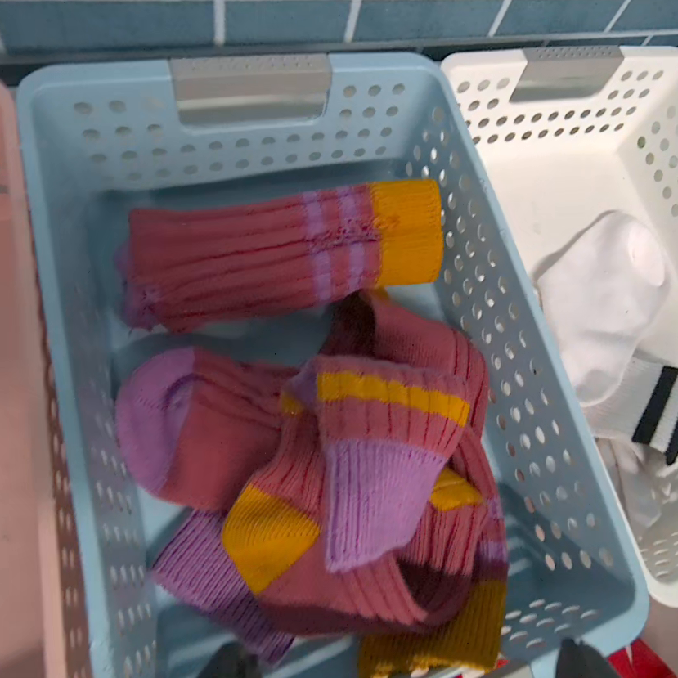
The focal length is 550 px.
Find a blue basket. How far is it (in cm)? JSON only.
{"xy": [207, 131], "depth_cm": 28.7}
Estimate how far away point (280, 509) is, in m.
0.259
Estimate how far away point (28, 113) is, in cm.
23.4
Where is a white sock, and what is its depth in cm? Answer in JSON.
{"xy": [604, 285], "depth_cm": 38.8}
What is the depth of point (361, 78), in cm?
29.4
